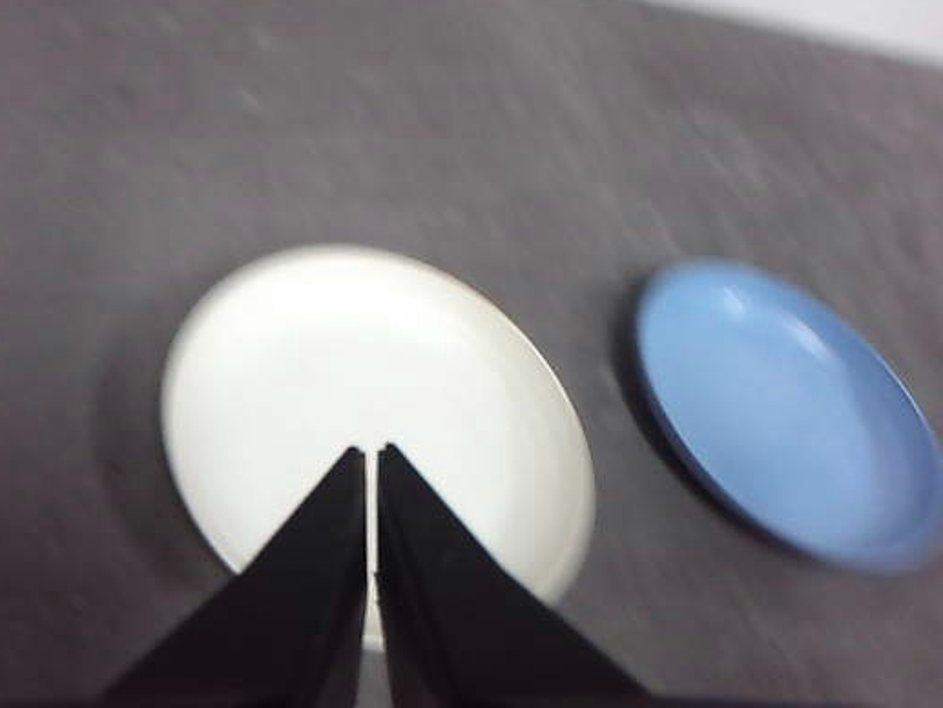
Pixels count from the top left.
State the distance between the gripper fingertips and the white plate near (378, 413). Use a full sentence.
The distance separating the white plate near (378, 413) from the fingertips is 28.9 cm.
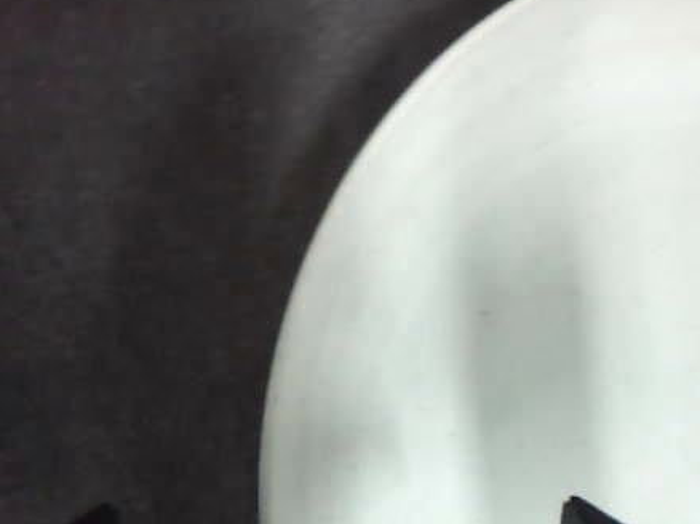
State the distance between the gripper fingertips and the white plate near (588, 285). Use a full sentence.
The distance separating the white plate near (588, 285) from the fingertips is 7.7 cm.
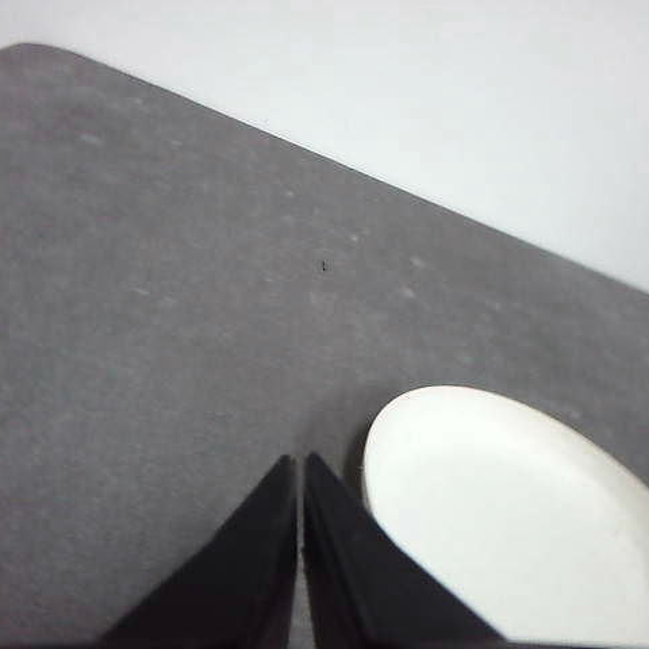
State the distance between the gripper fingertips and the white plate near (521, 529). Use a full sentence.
The distance separating the white plate near (521, 529) from the fingertips is 24.1 cm.
